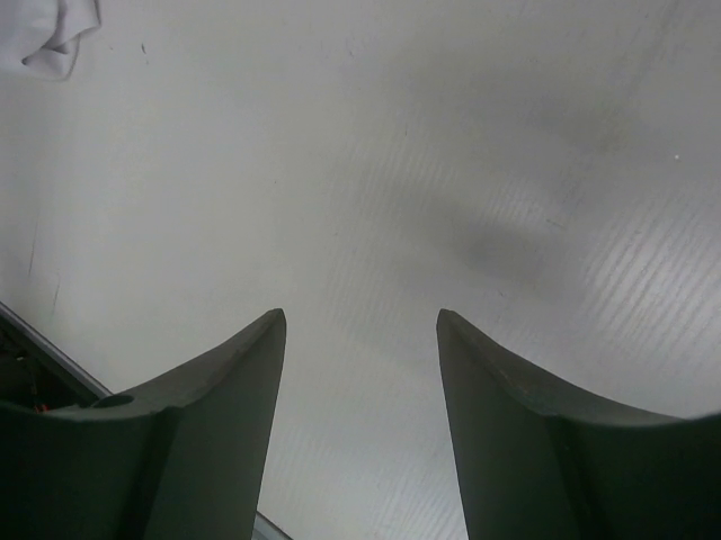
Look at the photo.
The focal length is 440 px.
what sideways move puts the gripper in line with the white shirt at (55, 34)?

9.2 in to the left, approximately.

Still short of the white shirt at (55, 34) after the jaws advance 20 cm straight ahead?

yes

